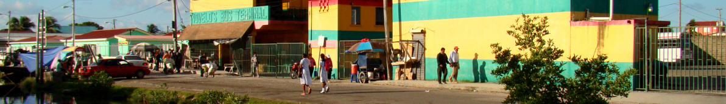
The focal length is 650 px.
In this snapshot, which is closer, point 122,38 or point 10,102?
point 10,102

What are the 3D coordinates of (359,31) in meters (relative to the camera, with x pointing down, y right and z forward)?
(-0.84, -0.16, 26.48)

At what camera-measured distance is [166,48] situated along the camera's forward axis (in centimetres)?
4012

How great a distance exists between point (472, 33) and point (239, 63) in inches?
489

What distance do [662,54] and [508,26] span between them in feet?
14.2

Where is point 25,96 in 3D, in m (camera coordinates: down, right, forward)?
(1.42, -10.66, 20.45)

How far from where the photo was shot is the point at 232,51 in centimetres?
2927

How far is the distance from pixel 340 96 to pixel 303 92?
2.08 meters

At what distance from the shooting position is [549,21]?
17.5 metres

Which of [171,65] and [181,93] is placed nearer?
[181,93]

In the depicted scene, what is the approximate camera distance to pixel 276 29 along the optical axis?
30078 millimetres

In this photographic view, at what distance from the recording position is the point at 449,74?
68.0 feet

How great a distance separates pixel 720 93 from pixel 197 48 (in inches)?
993

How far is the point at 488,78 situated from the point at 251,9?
13.9 m

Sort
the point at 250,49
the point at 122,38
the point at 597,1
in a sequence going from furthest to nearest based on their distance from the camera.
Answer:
the point at 122,38 > the point at 250,49 > the point at 597,1

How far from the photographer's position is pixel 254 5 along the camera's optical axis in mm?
30250

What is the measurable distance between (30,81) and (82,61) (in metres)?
6.91

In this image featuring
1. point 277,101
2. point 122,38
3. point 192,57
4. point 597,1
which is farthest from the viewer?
point 122,38

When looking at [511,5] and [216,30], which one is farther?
[216,30]

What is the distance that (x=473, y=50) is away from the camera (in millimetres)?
19641

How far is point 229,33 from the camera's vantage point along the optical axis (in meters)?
30.1

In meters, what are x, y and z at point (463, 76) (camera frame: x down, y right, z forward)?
(0.77, 3.14, 20.16)

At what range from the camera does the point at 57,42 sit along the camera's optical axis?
2336 inches
